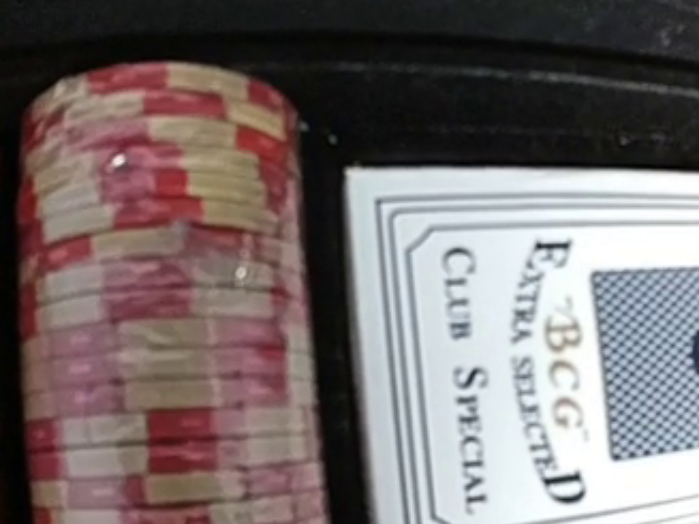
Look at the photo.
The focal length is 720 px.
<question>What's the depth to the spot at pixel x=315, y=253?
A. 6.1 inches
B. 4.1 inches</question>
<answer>B</answer>
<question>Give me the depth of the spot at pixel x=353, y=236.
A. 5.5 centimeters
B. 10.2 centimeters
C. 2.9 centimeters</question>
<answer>B</answer>
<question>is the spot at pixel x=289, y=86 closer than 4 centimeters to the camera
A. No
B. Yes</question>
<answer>A</answer>
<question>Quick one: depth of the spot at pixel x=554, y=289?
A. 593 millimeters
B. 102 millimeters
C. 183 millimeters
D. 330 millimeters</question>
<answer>B</answer>
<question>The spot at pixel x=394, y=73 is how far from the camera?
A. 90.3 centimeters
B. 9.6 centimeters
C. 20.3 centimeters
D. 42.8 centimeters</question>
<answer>B</answer>
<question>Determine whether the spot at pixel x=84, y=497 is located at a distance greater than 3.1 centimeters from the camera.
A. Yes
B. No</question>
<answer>A</answer>
